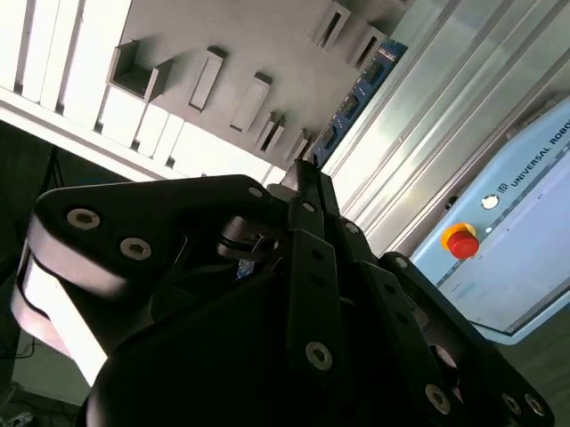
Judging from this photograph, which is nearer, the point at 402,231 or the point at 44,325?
the point at 44,325

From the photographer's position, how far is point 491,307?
44.4 centimetres

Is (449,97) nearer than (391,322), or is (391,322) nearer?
(391,322)

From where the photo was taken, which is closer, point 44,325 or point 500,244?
point 44,325

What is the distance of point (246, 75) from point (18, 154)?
4.293 feet

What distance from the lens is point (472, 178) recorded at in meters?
0.382

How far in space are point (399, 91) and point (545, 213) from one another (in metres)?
0.206

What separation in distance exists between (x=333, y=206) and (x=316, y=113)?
0.223m

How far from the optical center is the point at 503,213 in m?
0.361

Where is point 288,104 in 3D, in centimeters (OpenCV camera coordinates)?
(0.4, -10.3, 34.1)

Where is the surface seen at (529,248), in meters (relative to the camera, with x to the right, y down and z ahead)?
(0.277, 0.043, 0.393)

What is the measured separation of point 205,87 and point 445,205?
27.4cm

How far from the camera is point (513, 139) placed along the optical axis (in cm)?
32.1

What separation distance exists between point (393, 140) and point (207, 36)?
20.5 centimetres

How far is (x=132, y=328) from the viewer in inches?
2.82

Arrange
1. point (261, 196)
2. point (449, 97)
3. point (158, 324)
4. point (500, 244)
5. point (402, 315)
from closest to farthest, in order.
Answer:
point (158, 324) → point (402, 315) → point (261, 196) → point (449, 97) → point (500, 244)

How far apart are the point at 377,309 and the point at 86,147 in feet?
1.251

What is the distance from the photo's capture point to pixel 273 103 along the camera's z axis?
34.0cm

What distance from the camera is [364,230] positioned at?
42.4 centimetres

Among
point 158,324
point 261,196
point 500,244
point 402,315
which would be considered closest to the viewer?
point 158,324

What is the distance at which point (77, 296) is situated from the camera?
0.236 ft

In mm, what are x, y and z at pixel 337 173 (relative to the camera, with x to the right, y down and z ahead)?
(58, -41, 384)

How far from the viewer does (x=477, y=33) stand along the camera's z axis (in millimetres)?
309
